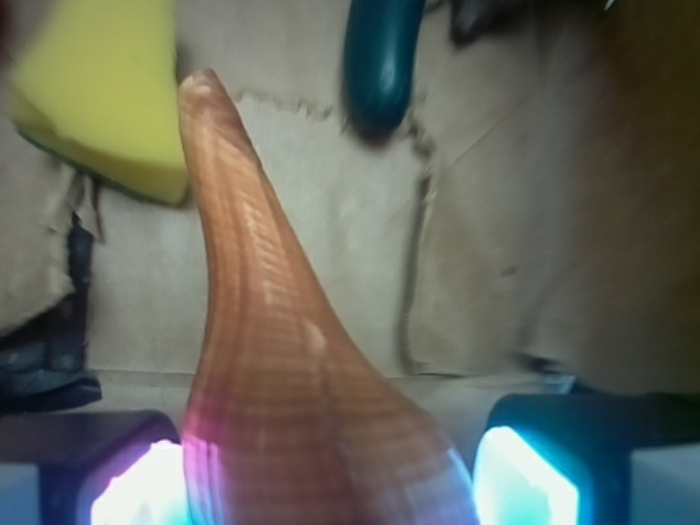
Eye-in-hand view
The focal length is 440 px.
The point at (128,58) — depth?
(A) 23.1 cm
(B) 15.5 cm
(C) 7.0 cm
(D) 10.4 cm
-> (D)
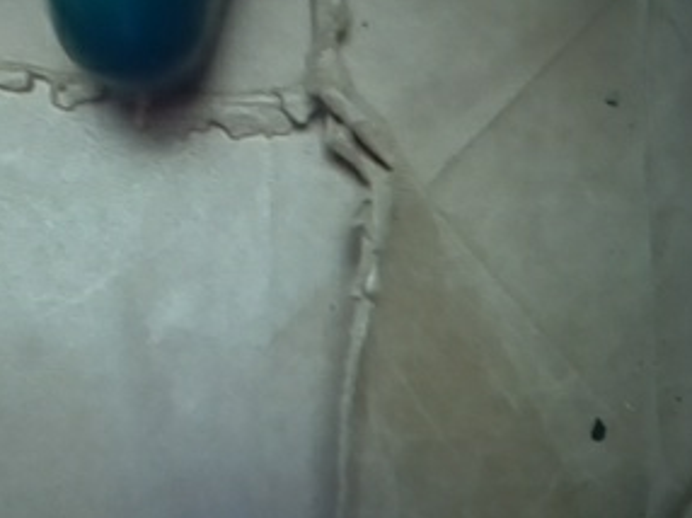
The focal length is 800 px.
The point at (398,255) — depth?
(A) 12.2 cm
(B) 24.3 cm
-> (A)
